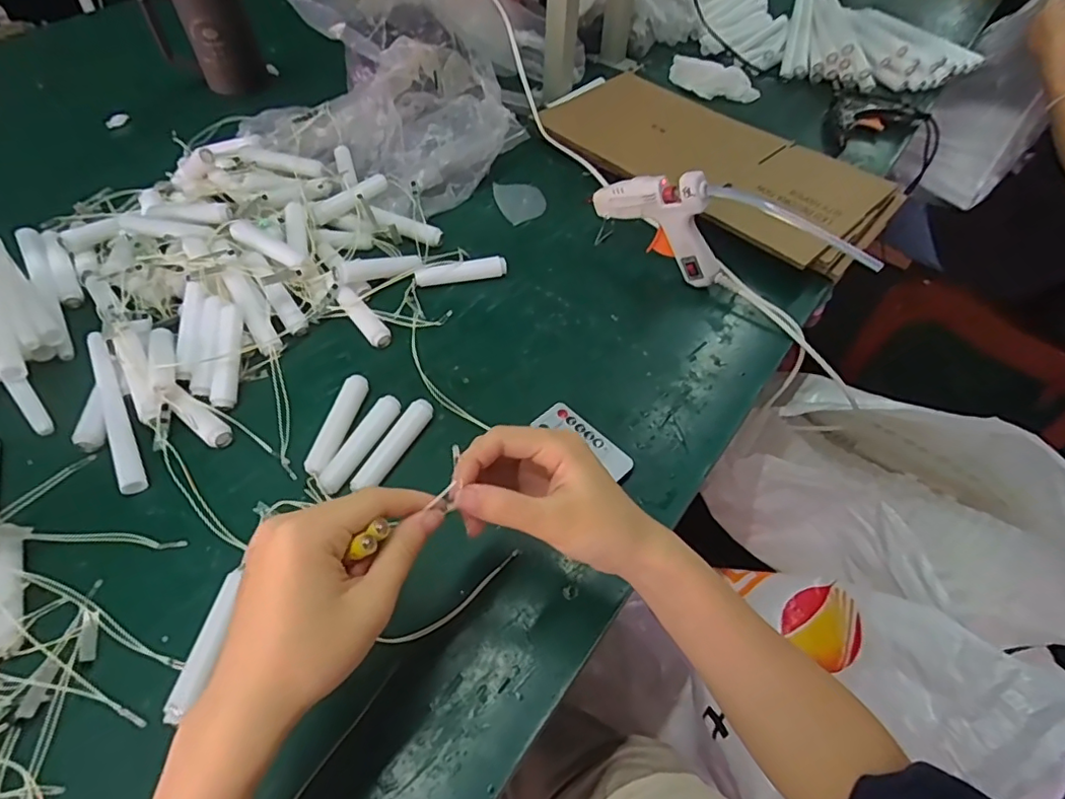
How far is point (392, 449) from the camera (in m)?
0.433
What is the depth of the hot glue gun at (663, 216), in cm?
55.7
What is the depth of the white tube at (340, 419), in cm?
45.2
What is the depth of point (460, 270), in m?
0.561
